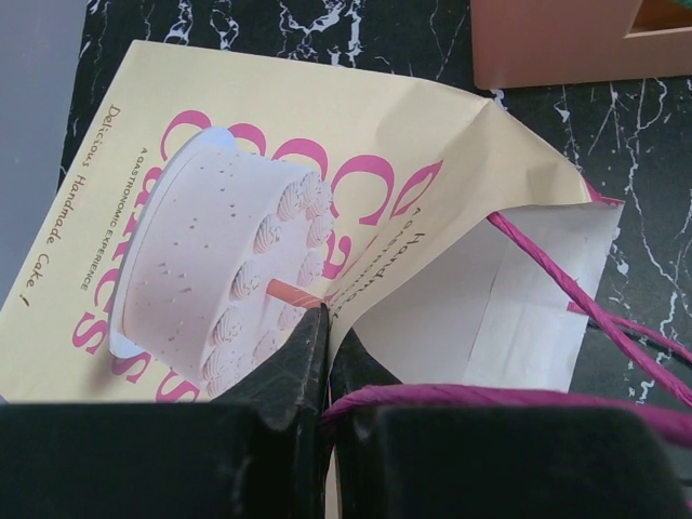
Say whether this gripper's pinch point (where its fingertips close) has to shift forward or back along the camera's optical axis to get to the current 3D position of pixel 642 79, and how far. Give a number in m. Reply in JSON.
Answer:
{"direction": "forward", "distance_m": 0.143}

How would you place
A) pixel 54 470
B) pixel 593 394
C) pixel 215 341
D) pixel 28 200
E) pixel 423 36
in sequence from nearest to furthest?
pixel 54 470 < pixel 215 341 < pixel 593 394 < pixel 423 36 < pixel 28 200

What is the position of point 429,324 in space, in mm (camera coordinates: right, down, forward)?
(50, 39, 280)

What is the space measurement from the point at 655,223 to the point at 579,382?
0.102m

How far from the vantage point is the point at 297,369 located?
9.5 centimetres

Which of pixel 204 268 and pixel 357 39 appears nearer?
pixel 204 268

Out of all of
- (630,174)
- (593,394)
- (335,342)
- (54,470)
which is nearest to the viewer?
(54,470)

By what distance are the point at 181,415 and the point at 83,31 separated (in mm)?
537

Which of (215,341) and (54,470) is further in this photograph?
(215,341)

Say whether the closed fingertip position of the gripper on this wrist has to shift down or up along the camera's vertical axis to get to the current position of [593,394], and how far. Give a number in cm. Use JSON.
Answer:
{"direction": "down", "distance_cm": 5.5}

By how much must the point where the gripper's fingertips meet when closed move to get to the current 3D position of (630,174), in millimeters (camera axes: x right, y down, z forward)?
(176, -71, 132)

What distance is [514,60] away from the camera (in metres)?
0.287

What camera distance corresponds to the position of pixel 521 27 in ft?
0.850

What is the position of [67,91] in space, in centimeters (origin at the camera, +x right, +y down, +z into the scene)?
(-26.6, -16.1, 43.7)

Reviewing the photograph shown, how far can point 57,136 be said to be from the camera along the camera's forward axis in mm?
428

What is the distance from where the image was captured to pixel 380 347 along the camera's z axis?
276 mm

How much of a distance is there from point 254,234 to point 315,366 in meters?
0.061

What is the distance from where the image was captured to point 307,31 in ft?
1.223

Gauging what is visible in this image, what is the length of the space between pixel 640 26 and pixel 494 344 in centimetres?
19.7

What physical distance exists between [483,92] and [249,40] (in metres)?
0.199

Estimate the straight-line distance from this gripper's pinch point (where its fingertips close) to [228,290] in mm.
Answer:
33

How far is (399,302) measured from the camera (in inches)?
11.23

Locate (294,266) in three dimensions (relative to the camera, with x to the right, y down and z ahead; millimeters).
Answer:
(-18, 2, 160)

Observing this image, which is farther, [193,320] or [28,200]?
[28,200]

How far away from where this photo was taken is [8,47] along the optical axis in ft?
1.310

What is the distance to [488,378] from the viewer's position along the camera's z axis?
26.6 cm

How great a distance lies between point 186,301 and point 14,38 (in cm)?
41.2
